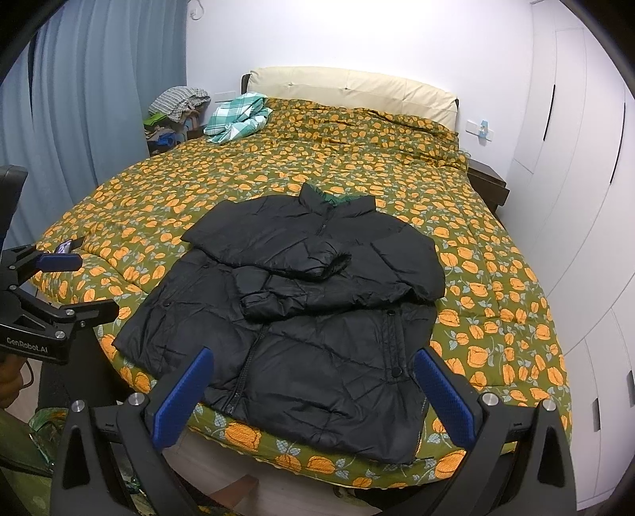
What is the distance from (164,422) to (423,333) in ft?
1.229

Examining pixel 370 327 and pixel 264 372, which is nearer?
pixel 264 372

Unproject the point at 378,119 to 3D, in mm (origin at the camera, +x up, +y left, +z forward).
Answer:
(1017, -413, 1325)

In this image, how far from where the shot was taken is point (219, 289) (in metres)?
0.391

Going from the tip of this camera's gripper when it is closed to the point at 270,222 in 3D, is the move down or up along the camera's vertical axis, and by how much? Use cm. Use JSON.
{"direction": "up", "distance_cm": 15.5}

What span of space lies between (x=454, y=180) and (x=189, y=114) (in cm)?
220.7

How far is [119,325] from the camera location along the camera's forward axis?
0.317m

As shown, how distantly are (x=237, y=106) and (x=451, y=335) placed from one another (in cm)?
169.9

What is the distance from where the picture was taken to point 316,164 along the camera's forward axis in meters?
0.939

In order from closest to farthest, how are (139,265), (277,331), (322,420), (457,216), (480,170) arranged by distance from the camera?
1. (322,420)
2. (277,331)
3. (139,265)
4. (457,216)
5. (480,170)

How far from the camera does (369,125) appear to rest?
1.293 metres

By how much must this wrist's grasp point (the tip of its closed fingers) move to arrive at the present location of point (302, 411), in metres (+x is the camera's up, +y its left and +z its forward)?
(-0.121, 0.015, 0.128)

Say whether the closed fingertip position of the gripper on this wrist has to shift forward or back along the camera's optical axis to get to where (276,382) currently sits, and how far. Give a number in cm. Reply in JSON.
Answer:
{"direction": "forward", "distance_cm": 15.4}

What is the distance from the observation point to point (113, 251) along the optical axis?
0.475 m

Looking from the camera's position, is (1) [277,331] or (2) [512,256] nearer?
(1) [277,331]

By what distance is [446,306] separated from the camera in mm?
426

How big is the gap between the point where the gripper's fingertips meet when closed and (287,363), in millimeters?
194

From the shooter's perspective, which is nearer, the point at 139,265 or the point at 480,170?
the point at 139,265

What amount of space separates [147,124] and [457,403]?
235.6cm

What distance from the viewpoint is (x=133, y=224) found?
56.4cm

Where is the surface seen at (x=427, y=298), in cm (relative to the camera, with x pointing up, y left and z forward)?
(-3.8, -19.6, 39.5)

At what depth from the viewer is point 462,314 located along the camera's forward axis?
41.1 centimetres

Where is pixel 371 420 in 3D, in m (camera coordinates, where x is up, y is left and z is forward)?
(-0.172, -0.069, 0.253)

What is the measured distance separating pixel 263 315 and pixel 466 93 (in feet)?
6.904

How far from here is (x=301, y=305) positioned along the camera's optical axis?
357mm

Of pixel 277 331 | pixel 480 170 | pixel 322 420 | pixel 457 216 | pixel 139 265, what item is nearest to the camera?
pixel 322 420

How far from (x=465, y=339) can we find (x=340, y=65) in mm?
1883
